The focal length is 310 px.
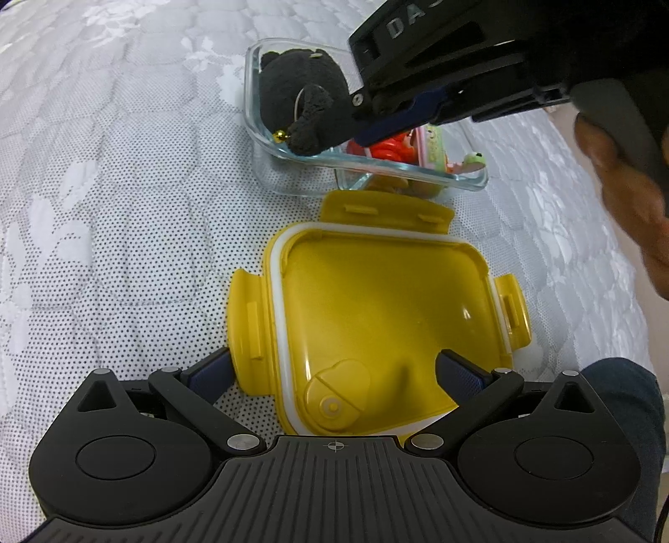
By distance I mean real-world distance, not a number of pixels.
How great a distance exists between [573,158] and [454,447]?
2.894 ft

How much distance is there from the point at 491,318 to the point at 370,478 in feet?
0.733

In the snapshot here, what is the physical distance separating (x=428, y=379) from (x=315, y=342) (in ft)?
0.264

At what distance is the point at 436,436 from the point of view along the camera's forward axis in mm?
63

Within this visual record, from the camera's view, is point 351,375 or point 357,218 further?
point 357,218

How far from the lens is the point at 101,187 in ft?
0.498

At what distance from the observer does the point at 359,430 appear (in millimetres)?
161

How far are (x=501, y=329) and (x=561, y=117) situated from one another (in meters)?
1.729

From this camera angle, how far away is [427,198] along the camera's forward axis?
0.806 feet

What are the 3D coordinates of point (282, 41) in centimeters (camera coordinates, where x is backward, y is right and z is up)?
(-19.5, -4.2, 18.6)

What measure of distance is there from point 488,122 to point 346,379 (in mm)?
454

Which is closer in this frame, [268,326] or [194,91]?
[268,326]

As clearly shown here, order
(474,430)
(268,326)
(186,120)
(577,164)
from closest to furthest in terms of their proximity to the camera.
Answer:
(474,430) → (268,326) → (186,120) → (577,164)

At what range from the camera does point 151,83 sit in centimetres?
19.3

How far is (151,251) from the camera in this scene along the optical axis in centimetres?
15.4

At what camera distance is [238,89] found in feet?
0.747

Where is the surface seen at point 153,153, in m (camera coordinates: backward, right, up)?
(-0.175, -0.122, 0.083)

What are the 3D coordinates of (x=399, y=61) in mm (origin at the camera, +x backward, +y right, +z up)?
(-68, 18, 58)

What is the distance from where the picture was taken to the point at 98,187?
0.150 m

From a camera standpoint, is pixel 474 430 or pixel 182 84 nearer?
pixel 474 430

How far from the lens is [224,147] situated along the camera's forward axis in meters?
0.200

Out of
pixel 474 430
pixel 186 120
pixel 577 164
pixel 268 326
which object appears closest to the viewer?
pixel 474 430
